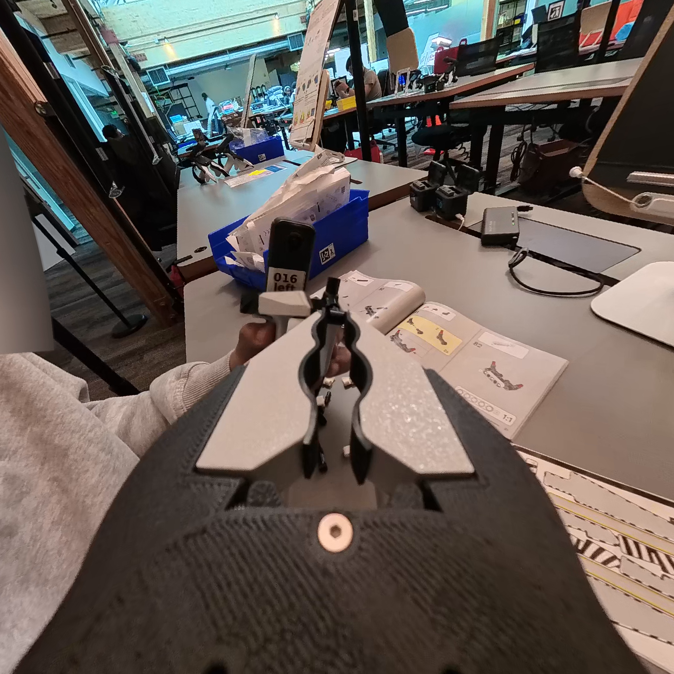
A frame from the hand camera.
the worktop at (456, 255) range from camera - 20.5 inches
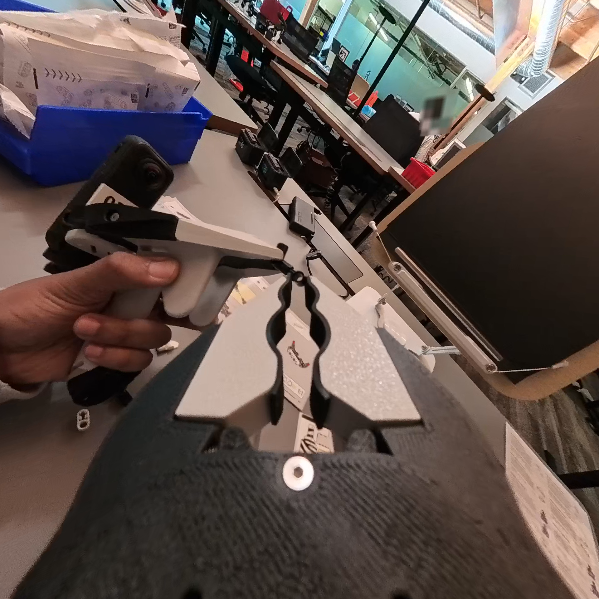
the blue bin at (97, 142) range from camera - 12.4 inches
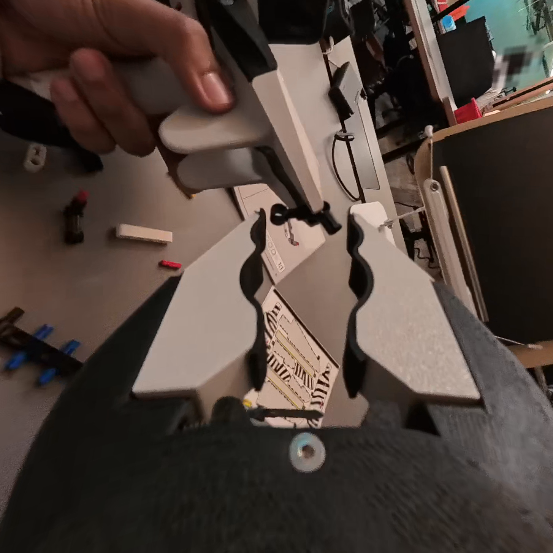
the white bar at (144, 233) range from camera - 9.0 inches
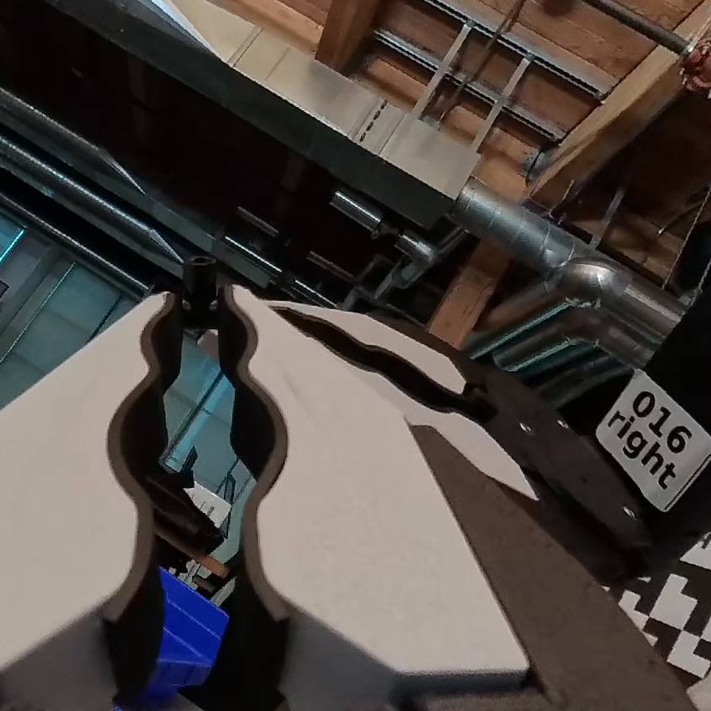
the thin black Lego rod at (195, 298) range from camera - 5.4 inches
